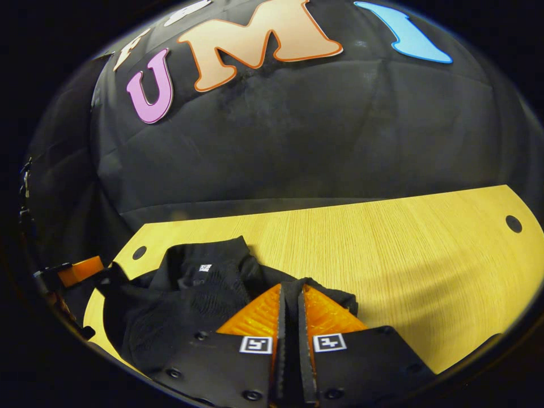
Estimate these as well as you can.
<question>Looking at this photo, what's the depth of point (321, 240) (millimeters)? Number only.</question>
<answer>256</answer>
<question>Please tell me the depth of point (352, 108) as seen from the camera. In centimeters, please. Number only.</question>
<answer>30.5</answer>
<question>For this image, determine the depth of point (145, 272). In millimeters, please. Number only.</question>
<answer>294</answer>
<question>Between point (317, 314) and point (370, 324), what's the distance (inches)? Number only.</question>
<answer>3.9</answer>
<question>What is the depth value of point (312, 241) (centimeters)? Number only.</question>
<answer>25.9</answer>
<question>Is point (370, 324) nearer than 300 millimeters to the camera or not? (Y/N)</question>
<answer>Y</answer>
